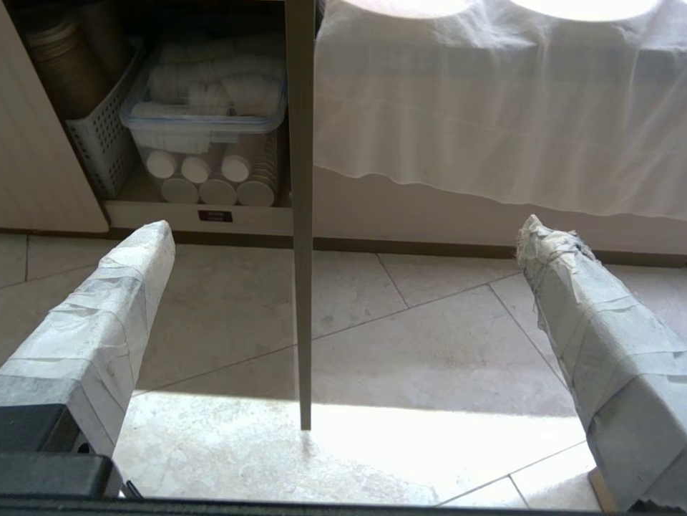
Where along the depth axis is pixel (58, 38), counting from the camera?
A. 45 centimeters B. 79 centimeters
-> B
Where along the depth axis is pixel (133, 465), counting from the camera?
A. 219 centimeters B. 126 centimeters C. 72 centimeters D. 381 centimeters
-> C
Where along the depth axis is pixel (465, 293), counting from the camera?
A. 150 centimeters B. 44 centimeters C. 100 centimeters D. 66 centimeters
-> C
Where along the depth axis is pixel (215, 368), counting from the camera?
A. 41 centimeters B. 175 centimeters C. 363 centimeters D. 85 centimeters
-> D
Where along the depth axis is pixel (345, 453), counting from the camera?
A. 77 centimeters B. 37 centimeters C. 9 centimeters D. 18 centimeters
-> A
